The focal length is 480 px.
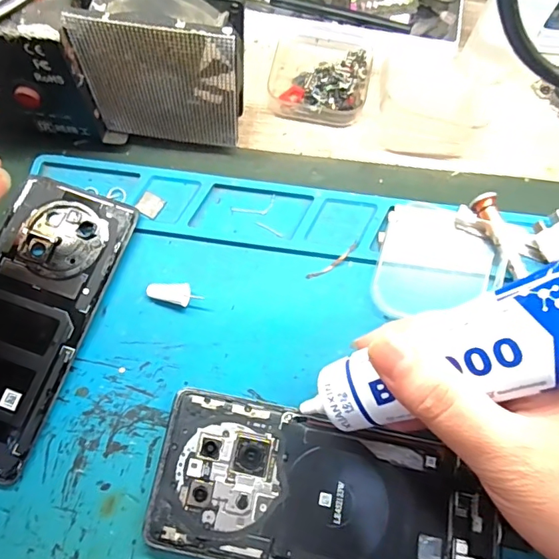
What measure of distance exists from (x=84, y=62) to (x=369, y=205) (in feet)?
0.555

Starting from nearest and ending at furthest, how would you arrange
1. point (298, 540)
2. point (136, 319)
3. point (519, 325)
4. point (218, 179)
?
point (519, 325) → point (298, 540) → point (136, 319) → point (218, 179)

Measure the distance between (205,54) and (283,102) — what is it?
3.70 inches

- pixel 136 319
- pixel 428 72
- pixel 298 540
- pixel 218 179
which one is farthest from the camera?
pixel 428 72

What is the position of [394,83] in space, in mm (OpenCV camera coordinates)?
(72, -124, 309)

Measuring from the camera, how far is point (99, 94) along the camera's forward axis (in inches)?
10.16

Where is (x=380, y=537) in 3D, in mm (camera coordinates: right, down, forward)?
(45, 116, 219)

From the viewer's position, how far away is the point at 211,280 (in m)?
0.265

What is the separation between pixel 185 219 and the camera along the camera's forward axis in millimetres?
275

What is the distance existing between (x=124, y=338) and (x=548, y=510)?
0.199 m

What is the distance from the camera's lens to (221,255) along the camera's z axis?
271mm

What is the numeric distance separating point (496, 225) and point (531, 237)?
0.019 m

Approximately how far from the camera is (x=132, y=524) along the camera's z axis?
22.3cm

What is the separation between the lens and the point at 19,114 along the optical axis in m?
0.267

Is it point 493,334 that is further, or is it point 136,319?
point 136,319

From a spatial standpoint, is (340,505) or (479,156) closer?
(340,505)

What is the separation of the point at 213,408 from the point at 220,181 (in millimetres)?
130

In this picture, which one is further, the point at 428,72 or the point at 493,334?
the point at 428,72

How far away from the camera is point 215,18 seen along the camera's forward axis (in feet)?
0.748

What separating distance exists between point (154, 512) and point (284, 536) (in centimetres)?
6.1

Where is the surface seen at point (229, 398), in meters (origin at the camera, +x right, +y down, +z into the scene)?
(-0.025, 0.059, 0.239)

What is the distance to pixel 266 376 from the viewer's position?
9.84 inches

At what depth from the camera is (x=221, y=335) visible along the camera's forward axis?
10.07 inches
